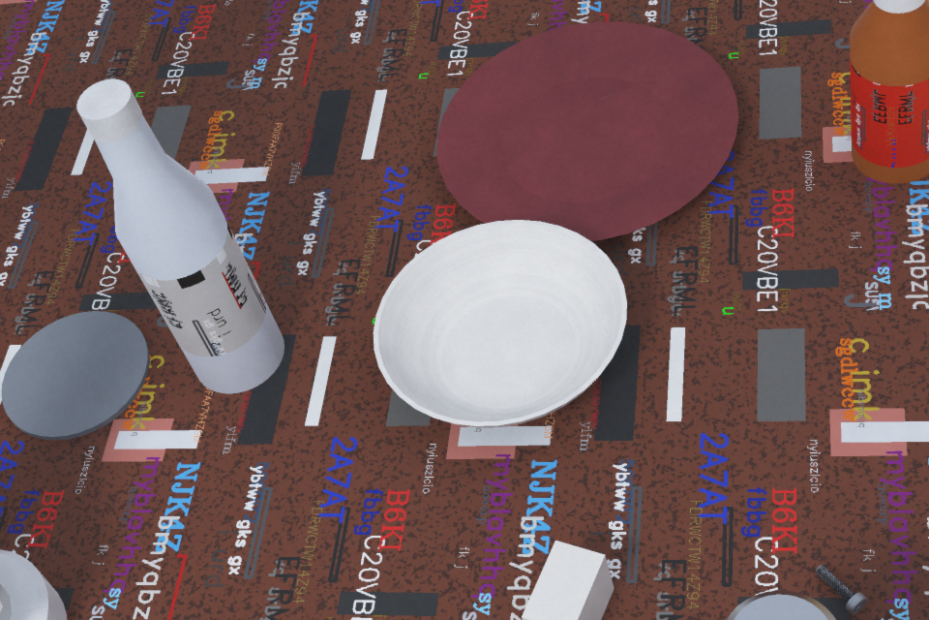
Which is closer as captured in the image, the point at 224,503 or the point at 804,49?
the point at 224,503

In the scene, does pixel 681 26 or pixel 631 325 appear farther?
pixel 681 26

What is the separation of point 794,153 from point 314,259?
32.2cm

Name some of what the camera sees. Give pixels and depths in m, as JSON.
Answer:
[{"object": "coaster", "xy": [75, 375], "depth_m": 1.019}, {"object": "plate", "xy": [588, 129], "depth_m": 1.062}]

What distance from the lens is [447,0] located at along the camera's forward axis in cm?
117.9

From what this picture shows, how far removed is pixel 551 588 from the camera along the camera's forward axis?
81.8cm

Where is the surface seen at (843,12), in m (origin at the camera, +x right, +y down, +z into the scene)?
(0.262, -0.206, 1.087)

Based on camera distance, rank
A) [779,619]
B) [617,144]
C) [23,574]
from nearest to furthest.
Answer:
1. [779,619]
2. [23,574]
3. [617,144]

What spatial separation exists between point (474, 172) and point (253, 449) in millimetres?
240

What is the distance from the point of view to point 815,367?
91.3 centimetres

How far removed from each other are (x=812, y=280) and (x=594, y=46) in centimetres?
25.3

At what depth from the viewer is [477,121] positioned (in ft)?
3.536

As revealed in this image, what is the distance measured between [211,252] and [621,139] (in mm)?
303

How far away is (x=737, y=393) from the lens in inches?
35.94

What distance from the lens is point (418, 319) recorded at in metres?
0.975

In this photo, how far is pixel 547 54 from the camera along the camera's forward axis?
1.103 meters

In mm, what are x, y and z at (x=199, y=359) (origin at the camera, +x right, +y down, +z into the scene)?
(-163, 31, 965)

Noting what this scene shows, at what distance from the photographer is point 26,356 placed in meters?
1.038
